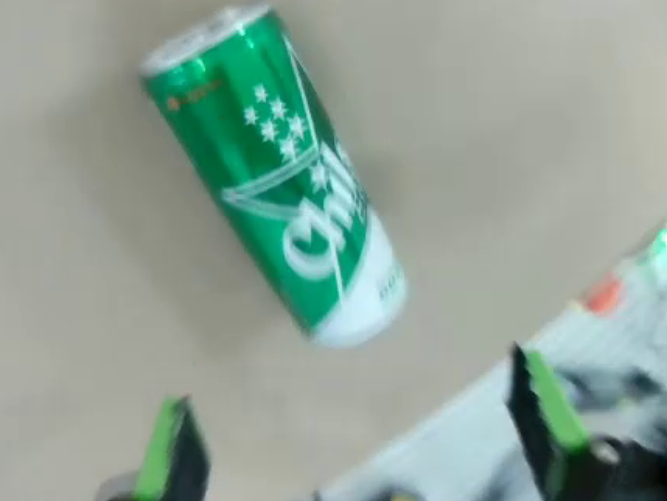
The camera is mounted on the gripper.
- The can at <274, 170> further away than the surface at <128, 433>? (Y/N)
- N
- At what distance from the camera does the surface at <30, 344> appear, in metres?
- It's roughly 0.226 metres from the lens.
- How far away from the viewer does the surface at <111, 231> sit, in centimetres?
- Maybe 22.1 centimetres.
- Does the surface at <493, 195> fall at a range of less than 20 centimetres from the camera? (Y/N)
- N
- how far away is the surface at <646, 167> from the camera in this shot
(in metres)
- Approximately 0.332 metres.
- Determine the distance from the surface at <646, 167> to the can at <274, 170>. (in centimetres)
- approx 27.2 centimetres
